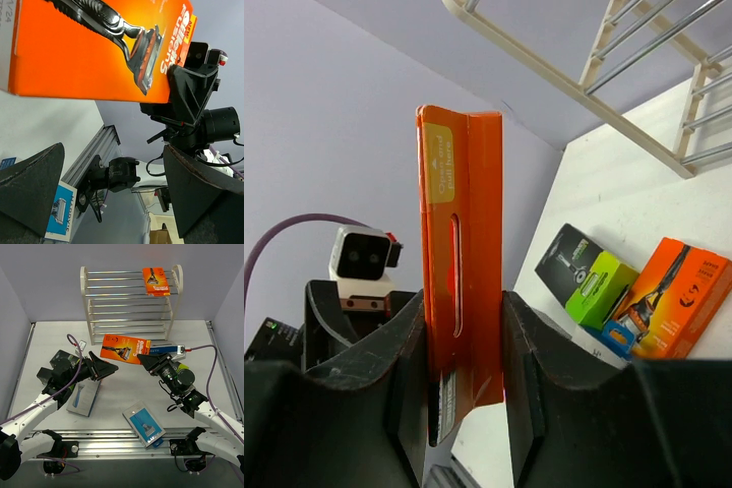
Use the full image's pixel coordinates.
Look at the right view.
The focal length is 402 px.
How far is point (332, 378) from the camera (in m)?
0.07
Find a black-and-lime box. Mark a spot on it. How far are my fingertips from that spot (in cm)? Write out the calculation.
Where the fingertips would meet: at (461, 293), depth ≈ 14.9 cm
Black-and-lime box: at (589, 280), depth ≈ 52.8 cm
Ahead = object depth − fingertip depth = 52.8 − 14.9 = 37.9 cm
Right of the fingertips ≈ 16.1 cm
Down from the fingertips ≈ 3.1 cm
Straight-line distance = √(ahead² + right² + down²) = √(37.9² + 16.1² + 3.1²) = 41.3 cm
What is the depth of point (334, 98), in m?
0.78
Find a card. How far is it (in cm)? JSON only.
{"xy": [461, 254], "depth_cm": 11.9}
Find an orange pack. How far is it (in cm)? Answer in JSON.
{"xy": [677, 295], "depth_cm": 42.5}
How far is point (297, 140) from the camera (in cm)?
75.1
